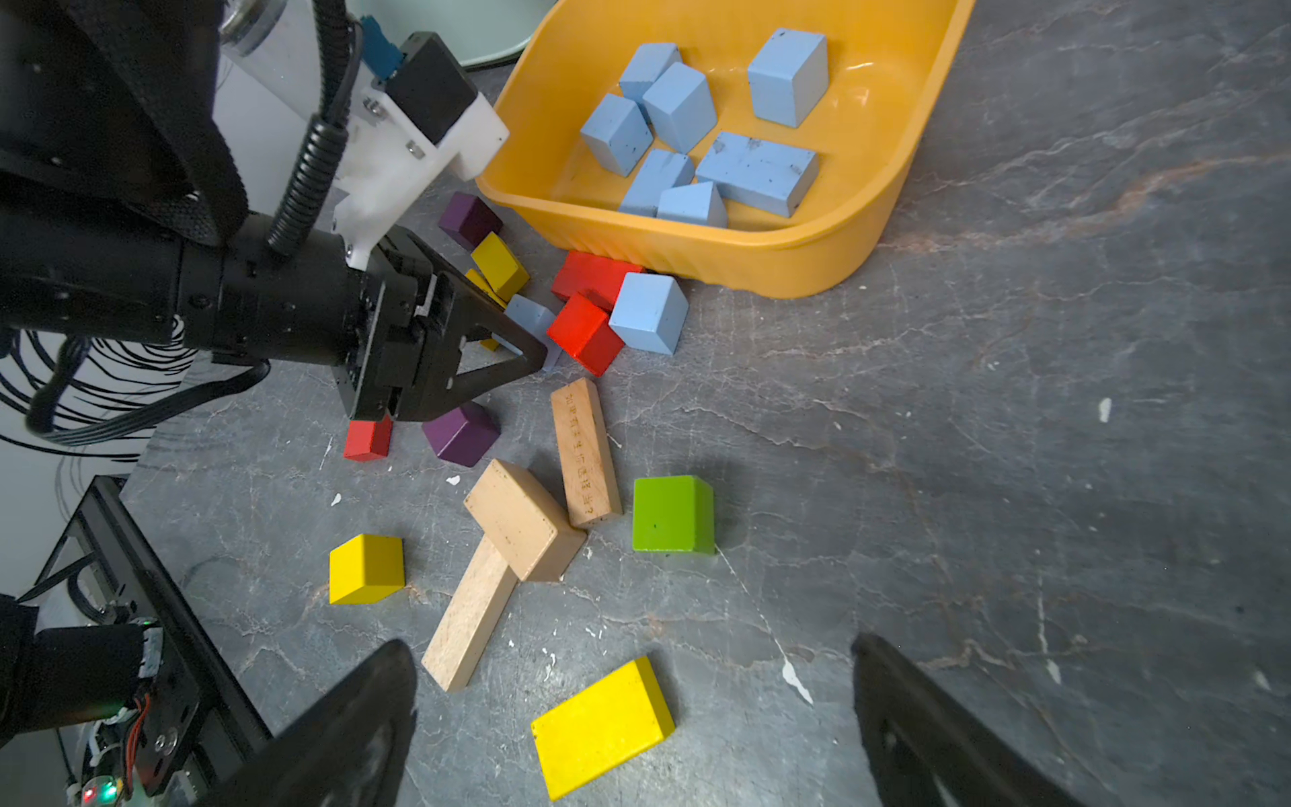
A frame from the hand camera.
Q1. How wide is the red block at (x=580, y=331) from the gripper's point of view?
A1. Something like 39 mm.

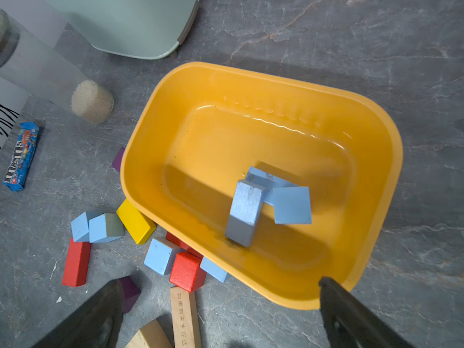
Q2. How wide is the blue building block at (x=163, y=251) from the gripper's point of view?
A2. Something like 34 mm.

